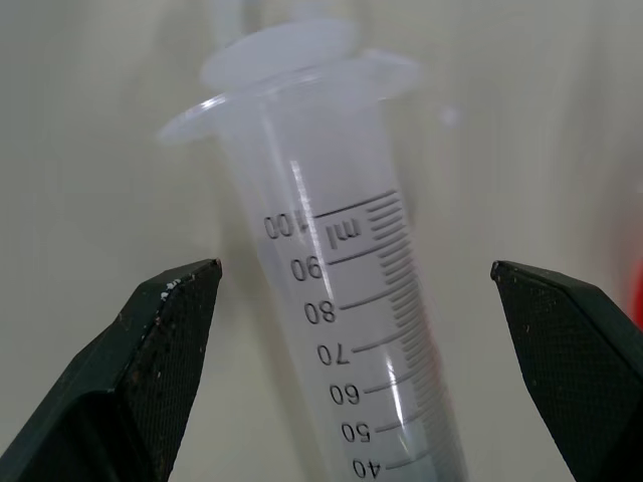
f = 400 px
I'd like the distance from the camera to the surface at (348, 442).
91 mm.
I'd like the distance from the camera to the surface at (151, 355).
63 mm.
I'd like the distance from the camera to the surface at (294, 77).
84 mm.
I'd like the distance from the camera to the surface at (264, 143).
87 mm.
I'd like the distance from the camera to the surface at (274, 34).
91 mm.
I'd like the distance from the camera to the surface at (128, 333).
63 mm.
